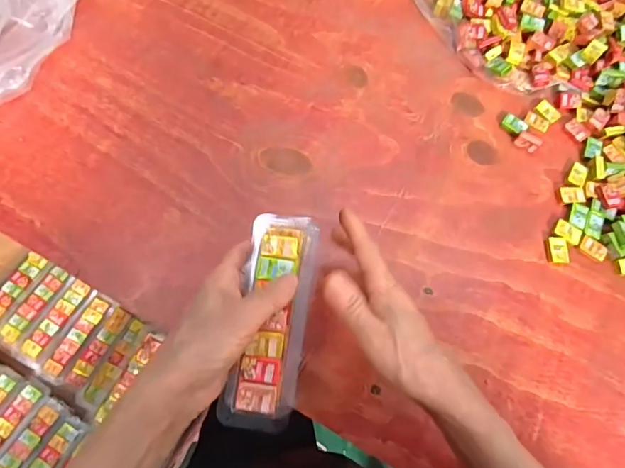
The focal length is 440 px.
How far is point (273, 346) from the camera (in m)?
0.29
